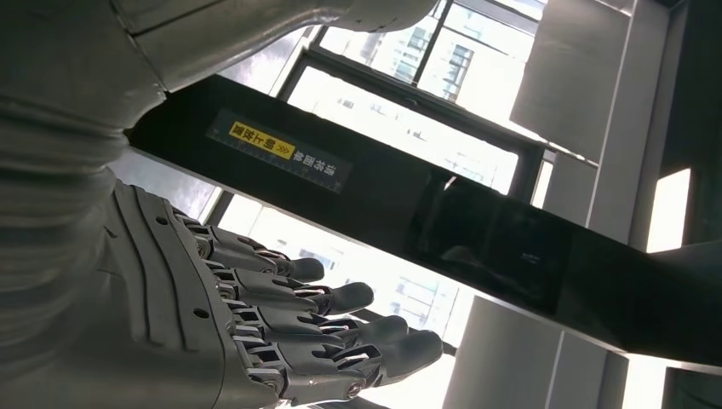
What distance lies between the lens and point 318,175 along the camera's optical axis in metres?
0.512

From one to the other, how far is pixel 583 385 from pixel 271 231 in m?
2.013

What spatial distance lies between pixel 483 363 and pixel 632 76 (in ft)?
7.607

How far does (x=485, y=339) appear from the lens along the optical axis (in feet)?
6.827

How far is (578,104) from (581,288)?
8.759ft

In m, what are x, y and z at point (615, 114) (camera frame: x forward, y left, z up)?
(2.572, -1.814, 0.673)

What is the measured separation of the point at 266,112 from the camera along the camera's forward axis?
20.75 inches

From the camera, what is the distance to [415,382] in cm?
209.9

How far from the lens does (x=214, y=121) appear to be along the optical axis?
51.8 cm

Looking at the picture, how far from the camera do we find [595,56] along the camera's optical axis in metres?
2.764

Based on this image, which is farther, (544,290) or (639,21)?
(639,21)

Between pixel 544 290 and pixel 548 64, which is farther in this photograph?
pixel 548 64

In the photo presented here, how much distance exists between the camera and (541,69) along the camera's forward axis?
106.84 inches

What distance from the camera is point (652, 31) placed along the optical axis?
2738mm

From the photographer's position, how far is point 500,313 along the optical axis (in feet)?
6.977

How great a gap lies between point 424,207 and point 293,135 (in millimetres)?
211

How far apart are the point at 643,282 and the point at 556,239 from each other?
136 mm

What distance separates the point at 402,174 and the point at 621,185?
258.1cm

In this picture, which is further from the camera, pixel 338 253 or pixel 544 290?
pixel 338 253

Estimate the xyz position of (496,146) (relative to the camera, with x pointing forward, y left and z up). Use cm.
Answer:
(269.1, -100.8, 46.7)

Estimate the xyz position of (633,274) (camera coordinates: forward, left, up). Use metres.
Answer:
(0.515, -0.389, -0.092)
